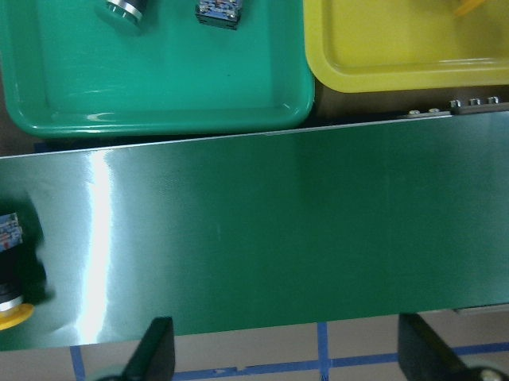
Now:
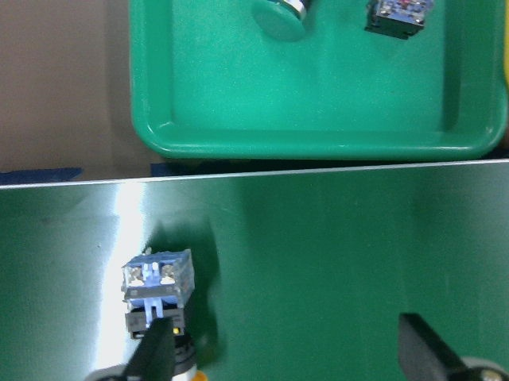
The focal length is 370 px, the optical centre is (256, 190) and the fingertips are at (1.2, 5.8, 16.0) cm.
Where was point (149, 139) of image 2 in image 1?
[20, 123]
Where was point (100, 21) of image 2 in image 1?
out of view
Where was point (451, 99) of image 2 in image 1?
[277, 79]
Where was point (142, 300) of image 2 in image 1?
out of view
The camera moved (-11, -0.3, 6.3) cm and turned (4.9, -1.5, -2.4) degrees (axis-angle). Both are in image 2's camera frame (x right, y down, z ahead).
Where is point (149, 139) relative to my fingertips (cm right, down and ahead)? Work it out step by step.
Match in image 1: (20, 123)
Lens distortion: small
With the camera's turn undone = (20, 123) rotated by (-4.9, 1.5, 2.4) degrees = (39, 147)
Parallax in x = 39 − 149 = -110 px
Pixels from centre = 39 − 256 = -217 px
Depth = (focal length × move right − pixels from centre × move ahead) / parallax = (370 × (-11) − (-217) × 6.3) / (-110) = (-4070 − (-1367.1)) / (-110) = -2702.9 / (-110) = 24.6 cm
Right of the camera = (x − centre x) × depth / focal length = (149 − 256) × 24.6 / 370 = -7.1 cm
Down from the camera = (y − centre y) × depth / focal length = (139 − 190) × 24.6 / 370 = -3.4 cm
From the fingertips = (right, down, depth) − fingertips = (-7.1, -3.4, 24.6) − (1.2, 5.8, 16.0) = (-8.3, -9.2, 8.6) cm
Is that point where the fingertips would close? no
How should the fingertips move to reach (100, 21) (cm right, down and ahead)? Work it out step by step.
Match in image 1: out of view, so can't triangulate
Depth by eye ≈ 26.8 cm
Right of the camera = (x − centre x) × depth / focal length = (100 − 256) × 26.8 / 370 = -11.3 cm
Down from the camera = (y − centre y) × depth / focal length = (21 − 190) × 26.8 / 370 = -12.2 cm
From the fingertips = (right, down, depth) − fingertips = (-11.3, -12.2, 26.8) − (1.2, 5.8, 16.0) = (-12.5, -18.0, 10.8) cm
Is that point where the fingertips would close? no
